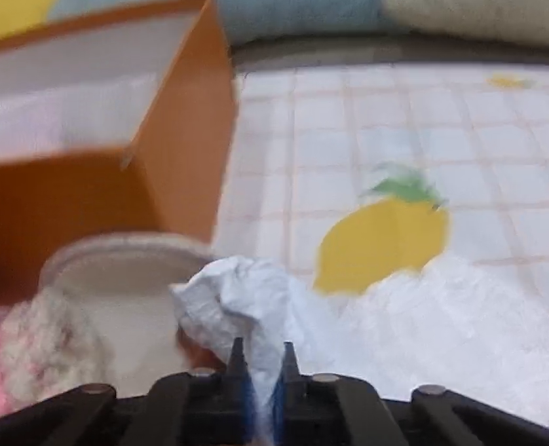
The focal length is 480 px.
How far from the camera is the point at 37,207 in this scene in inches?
8.66

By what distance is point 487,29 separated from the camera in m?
0.434

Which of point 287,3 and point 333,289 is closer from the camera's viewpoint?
point 333,289

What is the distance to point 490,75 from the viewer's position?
0.422m

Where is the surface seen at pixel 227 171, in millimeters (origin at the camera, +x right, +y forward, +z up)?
(-35, 363, 38)

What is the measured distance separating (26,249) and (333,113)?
0.865 ft

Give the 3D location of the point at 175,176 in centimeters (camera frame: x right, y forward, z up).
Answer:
(-5.0, 24.7, 2.4)

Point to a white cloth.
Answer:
(247, 307)

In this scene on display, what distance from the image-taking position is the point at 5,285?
26.7cm

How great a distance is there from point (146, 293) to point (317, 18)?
36.3 cm

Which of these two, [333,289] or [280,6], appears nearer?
[333,289]

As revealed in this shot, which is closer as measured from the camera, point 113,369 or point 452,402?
point 452,402

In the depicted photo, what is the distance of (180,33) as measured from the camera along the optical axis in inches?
14.37

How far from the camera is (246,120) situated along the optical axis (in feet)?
1.345

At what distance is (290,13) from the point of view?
1.570ft

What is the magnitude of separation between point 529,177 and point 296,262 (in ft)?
0.594

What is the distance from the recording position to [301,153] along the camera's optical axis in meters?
0.367

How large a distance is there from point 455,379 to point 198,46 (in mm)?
244

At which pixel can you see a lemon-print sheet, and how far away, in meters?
[535,189], 0.310 meters
